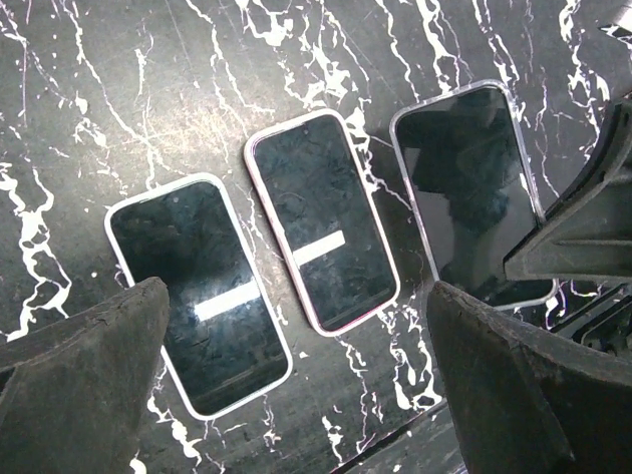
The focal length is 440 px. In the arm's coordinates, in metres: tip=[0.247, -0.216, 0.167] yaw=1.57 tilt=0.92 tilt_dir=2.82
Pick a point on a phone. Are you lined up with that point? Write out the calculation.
Phone: at (174, 227)
Where the gripper would land if it went straight down: (217, 260)
Offset right in the picture ≈ -0.027 m
Offset up in the picture ≈ 0.021 m
Picture right, in the arm's axes = (cos(yaw), sin(yaw)) = (cos(1.57), sin(1.57)) = (0.001, 1.000)
Picture up, in the arm's axes = (-sin(yaw), cos(yaw)) = (-1.000, 0.001)
Move = offset right × picture right + offset up × picture up = -0.027 × (0.001, 1.000) + 0.021 × (-1.000, 0.001) = (-0.021, -0.027) m
Target = tip + move = (0.247, -0.216) + (-0.021, -0.027) = (0.226, -0.243) m
Length of the move = √((-0.021)² + (-0.027)²) = 0.034 m
Lined up (within 0.02 m)? 0.034 ≥ 0.02, so no
